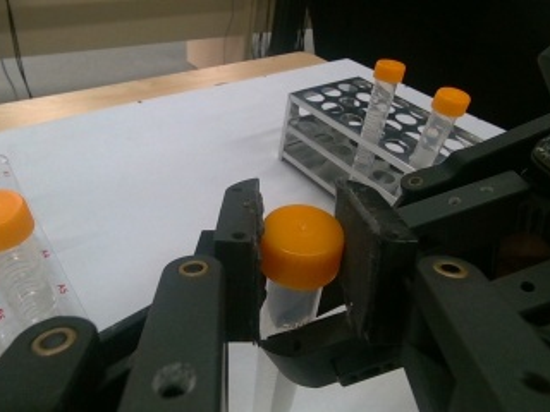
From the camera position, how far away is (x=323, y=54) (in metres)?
1.543

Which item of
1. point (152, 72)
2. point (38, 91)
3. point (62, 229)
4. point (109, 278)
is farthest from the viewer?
point (152, 72)

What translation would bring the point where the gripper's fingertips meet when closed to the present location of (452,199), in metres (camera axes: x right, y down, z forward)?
(0.053, -0.004, 0.013)

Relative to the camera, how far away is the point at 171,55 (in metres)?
2.314

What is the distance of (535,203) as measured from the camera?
11.6 centimetres

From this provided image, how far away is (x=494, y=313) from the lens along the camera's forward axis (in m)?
0.061

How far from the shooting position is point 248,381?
0.690 feet

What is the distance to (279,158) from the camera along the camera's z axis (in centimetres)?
38.6

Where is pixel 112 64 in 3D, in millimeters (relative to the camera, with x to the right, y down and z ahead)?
(-937, -818, 2101)

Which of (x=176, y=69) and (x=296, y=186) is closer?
(x=296, y=186)

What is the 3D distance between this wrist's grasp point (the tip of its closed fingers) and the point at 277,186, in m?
0.244

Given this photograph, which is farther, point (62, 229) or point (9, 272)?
point (62, 229)

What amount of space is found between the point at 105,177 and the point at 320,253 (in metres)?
0.286

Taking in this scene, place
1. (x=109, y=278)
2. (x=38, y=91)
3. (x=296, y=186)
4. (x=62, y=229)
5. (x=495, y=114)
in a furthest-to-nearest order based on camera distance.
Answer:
(x=38, y=91)
(x=495, y=114)
(x=296, y=186)
(x=62, y=229)
(x=109, y=278)

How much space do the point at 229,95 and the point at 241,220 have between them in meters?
0.429

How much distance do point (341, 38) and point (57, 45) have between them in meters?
1.062

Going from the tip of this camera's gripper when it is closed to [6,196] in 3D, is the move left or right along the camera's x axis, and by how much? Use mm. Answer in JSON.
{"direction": "left", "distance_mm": 97}

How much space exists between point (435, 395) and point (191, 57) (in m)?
2.407

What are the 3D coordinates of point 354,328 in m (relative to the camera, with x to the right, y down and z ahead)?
(0.021, 0.032, 0.099)

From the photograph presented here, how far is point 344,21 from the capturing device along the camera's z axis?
54.73 inches

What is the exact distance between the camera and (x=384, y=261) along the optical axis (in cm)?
7.8

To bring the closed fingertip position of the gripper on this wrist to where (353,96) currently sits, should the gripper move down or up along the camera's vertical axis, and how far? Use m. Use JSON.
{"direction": "up", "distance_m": 0.105}

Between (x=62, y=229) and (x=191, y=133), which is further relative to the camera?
(x=191, y=133)

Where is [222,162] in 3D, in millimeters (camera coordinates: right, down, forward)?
(-53, -44, 370)

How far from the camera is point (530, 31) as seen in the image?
3.042 feet

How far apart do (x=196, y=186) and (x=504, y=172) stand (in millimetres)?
259

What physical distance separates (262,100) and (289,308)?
16.63 inches
